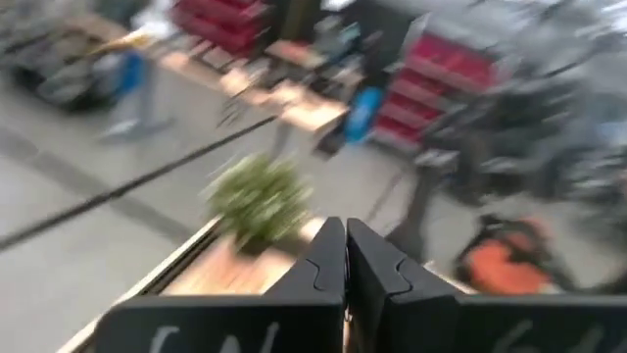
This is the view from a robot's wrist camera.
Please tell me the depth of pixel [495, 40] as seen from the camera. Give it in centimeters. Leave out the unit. 401
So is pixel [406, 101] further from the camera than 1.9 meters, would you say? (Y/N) Y.
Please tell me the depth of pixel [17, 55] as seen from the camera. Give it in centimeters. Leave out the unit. 249
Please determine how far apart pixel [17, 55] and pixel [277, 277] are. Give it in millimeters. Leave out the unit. 3173
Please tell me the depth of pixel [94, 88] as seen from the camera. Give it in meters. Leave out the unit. 2.74
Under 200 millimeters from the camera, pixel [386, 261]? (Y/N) Y.
